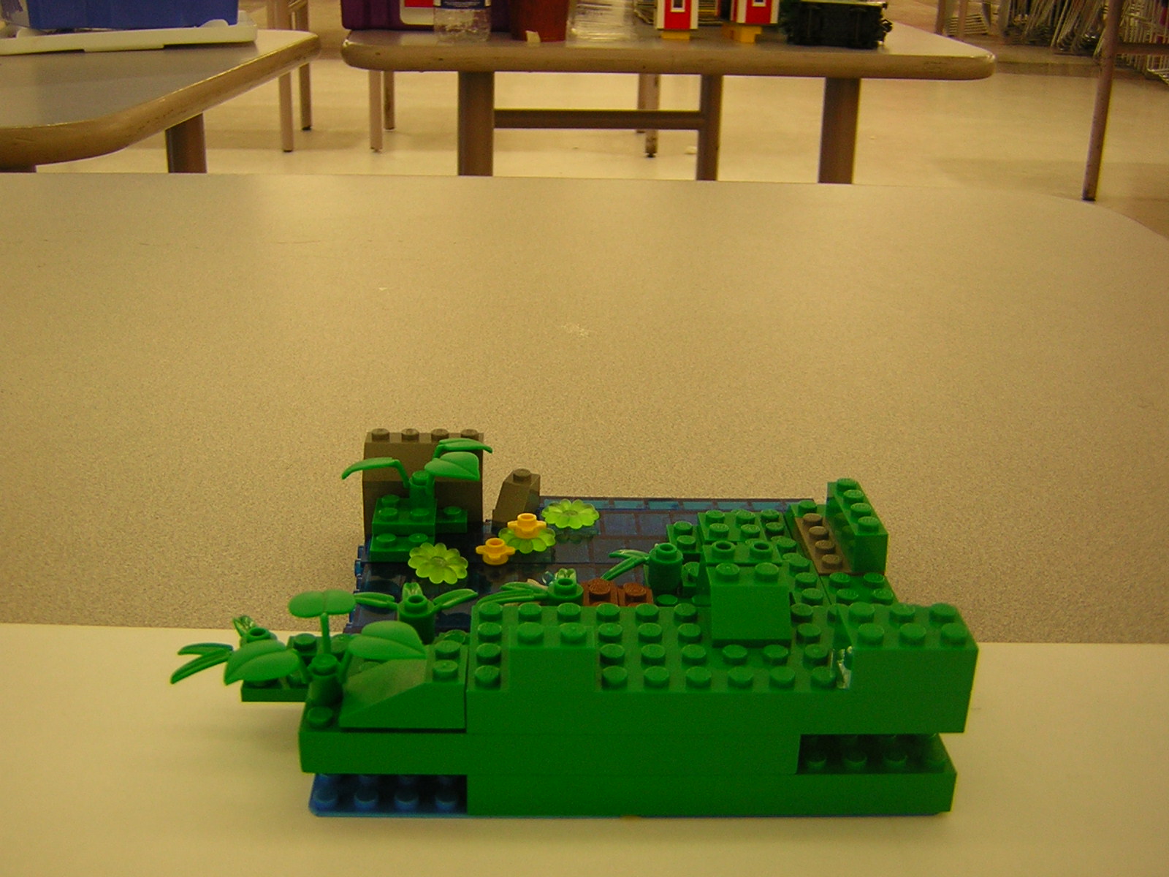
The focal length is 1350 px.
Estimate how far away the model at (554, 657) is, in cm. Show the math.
Opposite edges: (178, 652), (975, 652)
True size ~ 18.6 cm
Apparent size = 975 - 178 = 797 px
Depth = focal length * true size / apparent size = 1350 * 18.6 / 797 = 31.5 cm
